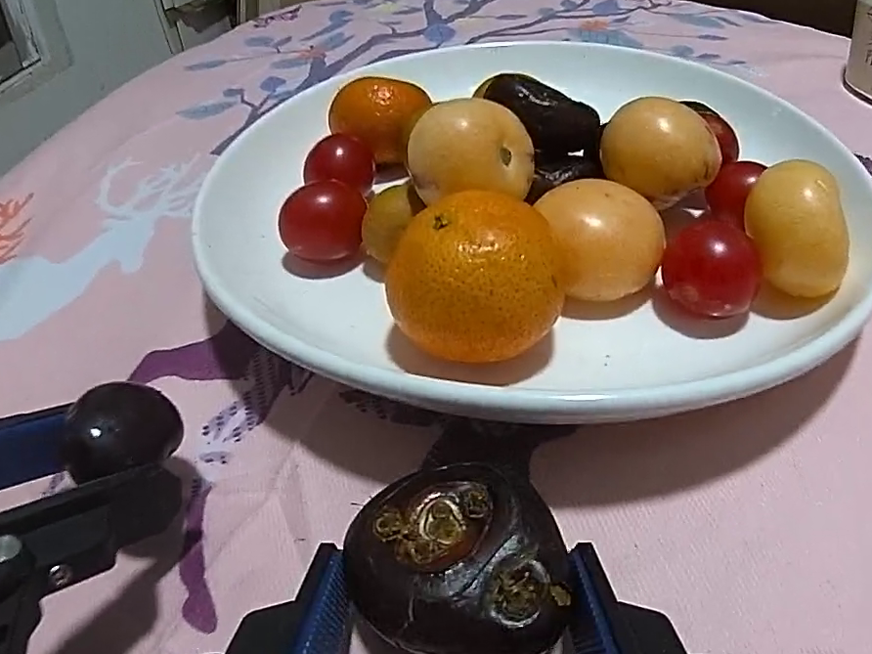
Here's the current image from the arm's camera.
Query: If I put my fingers on the left side of the orange @ (473, 285), from the camera's view, are they between the orange @ (473, 285) and the red cherry tomato @ (712, 259)?
Result: no
Query: To widen the gap between the orange @ (473, 285) and the red cherry tomato @ (712, 259), which way in the picture should the orange @ (473, 285) be slid, right or left?
Result: left
